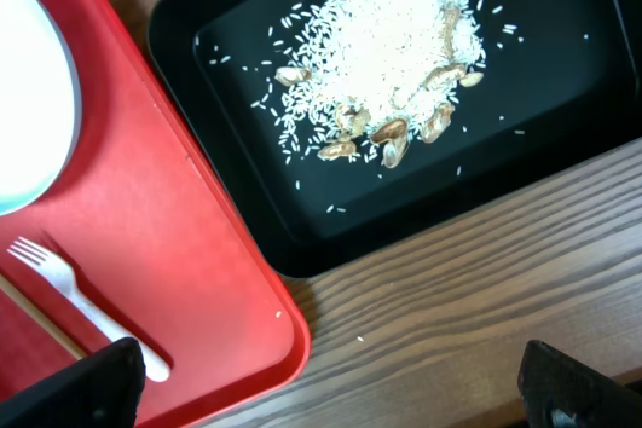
* **end effector tip to the wooden stick distance:** 349 millimeters.
* **EE-frame vertical error the black tray @ <605, 76>:** 48 millimeters up.
* **lateral correction for the white fork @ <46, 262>:** Left.
* **depth reading for the black tray @ <605, 76>:** 245 millimeters.
* **fingertip-to-black tray @ <605, 76> lateral offset:** 171 millimeters to the right.
* **the red tray @ <134, 215> forward distance from tips along the approach axis:** 198 millimeters.
* **the white fork axial distance ahead of gripper:** 192 millimeters.
* **lateral move to align with the red tray @ <134, 215>:** 151 millimeters to the left.
